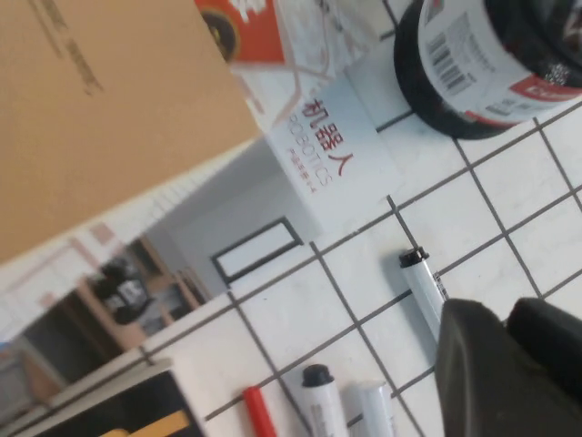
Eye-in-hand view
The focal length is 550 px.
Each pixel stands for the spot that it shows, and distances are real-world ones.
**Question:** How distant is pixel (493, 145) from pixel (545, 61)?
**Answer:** 9.6 cm

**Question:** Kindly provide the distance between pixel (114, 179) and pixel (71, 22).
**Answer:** 6.6 cm

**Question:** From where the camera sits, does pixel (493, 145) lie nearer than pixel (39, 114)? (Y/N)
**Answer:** N

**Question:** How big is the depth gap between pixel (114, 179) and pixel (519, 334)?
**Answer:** 11.6 cm

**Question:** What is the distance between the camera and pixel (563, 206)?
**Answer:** 30.6 cm

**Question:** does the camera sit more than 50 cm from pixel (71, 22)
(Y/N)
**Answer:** N

